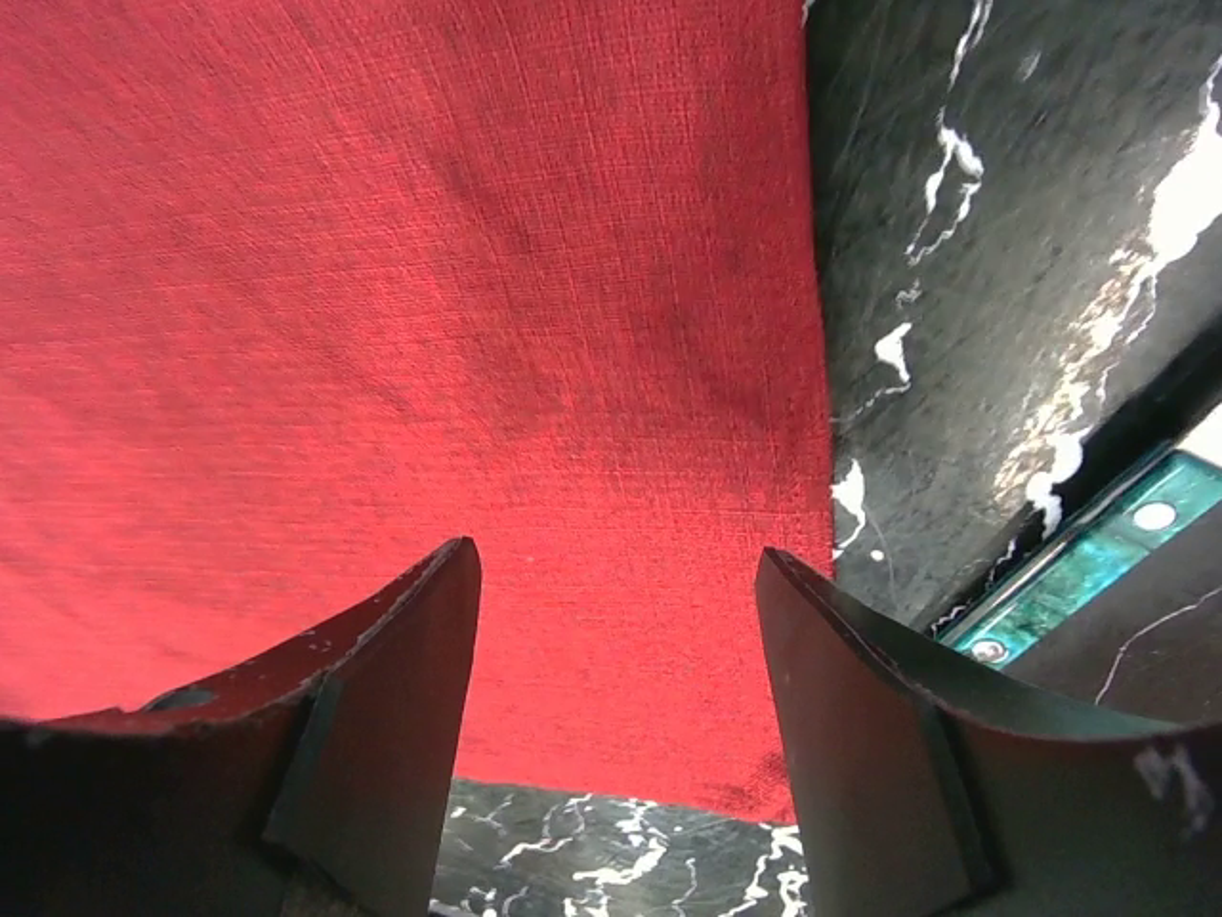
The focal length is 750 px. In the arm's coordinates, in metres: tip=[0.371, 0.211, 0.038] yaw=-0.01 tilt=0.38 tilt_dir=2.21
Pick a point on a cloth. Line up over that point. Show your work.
Cloth: pixel (421, 325)
Spot straight below the gripper: (640, 484)
Offset right in the image ≈ -0.049 m
Offset up in the image ≈ 0.036 m
Image right, in the arm's axes = (cos(yaw), sin(yaw)) = (cos(-0.01), sin(-0.01)) = (1.000, -0.010)
Image up, in the arm's axes = (-sin(yaw), cos(yaw)) = (0.010, 1.000)
Move = offset right * image right + offset up * image up = -0.049 * (1.000, -0.010) + 0.036 * (0.010, 1.000) = (-0.049, 0.036) m
Target = tip + move = (0.371, 0.211) + (-0.049, 0.036) = (0.322, 0.247) m
Distance to move = sqrt((-0.049)^2 + 0.036^2) = 0.061 m
Lined up already (within 0.02 m)? 0.061 >= 0.02, so no
